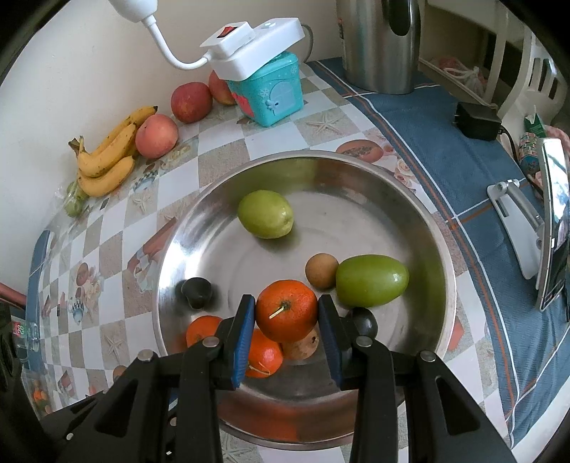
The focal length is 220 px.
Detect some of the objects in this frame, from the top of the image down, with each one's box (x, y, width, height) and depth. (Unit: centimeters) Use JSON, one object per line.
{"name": "teal plastic box", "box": [227, 52, 77, 75], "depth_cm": 20.9}
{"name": "red peach", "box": [208, 71, 28, 35], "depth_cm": 26.4}
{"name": "red peach", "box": [171, 82, 41, 41], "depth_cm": 26.6}
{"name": "yellow banana", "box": [91, 106, 66, 50], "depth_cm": 26.2}
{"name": "red peach", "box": [135, 114, 43, 45], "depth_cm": 24.8}
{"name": "round metal tray", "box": [153, 150, 303, 299], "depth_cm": 18.3}
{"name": "green mango", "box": [238, 190, 56, 49], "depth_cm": 16.3}
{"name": "brown longan", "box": [305, 253, 34, 38], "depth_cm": 14.9}
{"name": "green mango", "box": [336, 254, 73, 53], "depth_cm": 12.8}
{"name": "brown longan", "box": [281, 329, 38, 31], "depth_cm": 13.1}

